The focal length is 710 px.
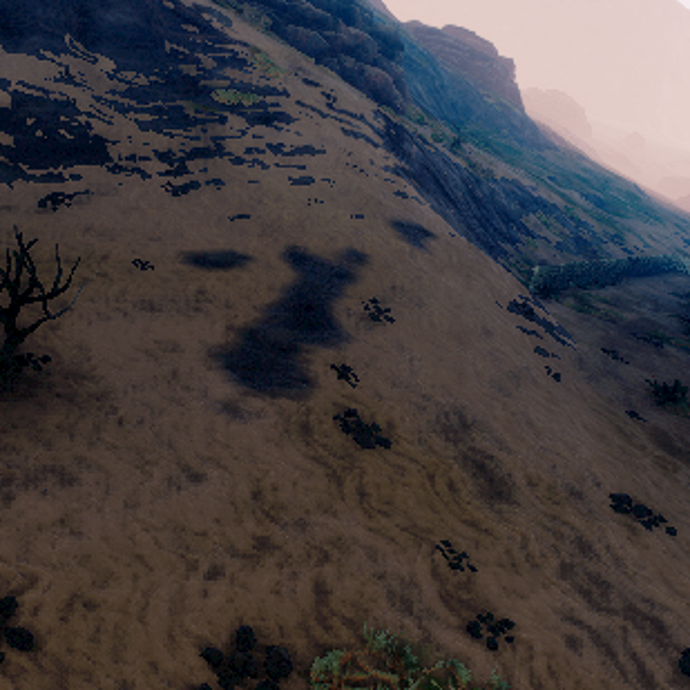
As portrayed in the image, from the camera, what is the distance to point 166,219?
48.4ft

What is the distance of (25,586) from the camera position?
5.42 m

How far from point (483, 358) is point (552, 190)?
36.4 metres

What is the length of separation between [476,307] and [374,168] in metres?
6.40

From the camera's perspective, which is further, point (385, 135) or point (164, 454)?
point (385, 135)

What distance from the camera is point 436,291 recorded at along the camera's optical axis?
606 inches

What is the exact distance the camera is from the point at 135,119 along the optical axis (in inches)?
707

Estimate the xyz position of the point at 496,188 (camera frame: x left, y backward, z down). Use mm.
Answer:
(-7386, -36726, -7924)

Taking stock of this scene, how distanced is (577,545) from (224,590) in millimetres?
4693

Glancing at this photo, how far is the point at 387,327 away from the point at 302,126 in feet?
30.1

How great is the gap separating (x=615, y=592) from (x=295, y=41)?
92.3 feet

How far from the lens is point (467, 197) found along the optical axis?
3034 cm

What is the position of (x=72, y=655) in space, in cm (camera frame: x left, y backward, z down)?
(196, -500, 221)

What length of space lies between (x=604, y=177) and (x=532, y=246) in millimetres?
36105

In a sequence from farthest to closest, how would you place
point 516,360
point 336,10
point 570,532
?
point 336,10
point 516,360
point 570,532

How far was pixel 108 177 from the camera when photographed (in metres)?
15.7

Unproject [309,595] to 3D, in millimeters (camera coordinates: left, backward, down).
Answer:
(353, -6490, 2211)

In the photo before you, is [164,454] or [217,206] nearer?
[164,454]

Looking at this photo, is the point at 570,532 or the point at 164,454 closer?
the point at 164,454

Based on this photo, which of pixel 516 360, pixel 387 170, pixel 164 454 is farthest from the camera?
pixel 387 170

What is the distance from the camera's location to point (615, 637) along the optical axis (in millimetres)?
7528

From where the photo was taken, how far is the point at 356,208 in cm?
1742

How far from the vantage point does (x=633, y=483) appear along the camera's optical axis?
37.5 feet
